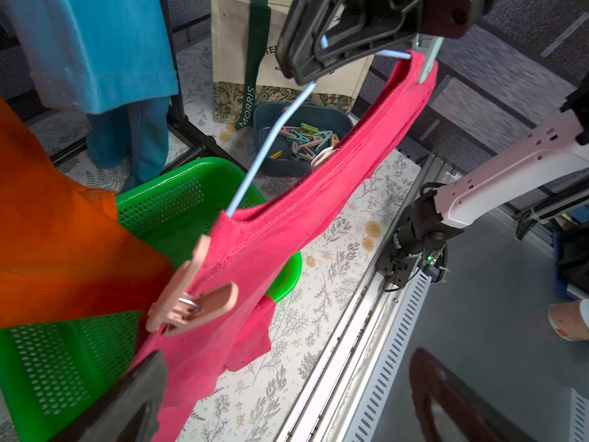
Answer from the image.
* **the green basket at 56,362 alignment move from the tool axis:** left: 299 millimetres, down: 215 millimetres
* **the green basket at 56,362 depth (from camera):** 324 millimetres
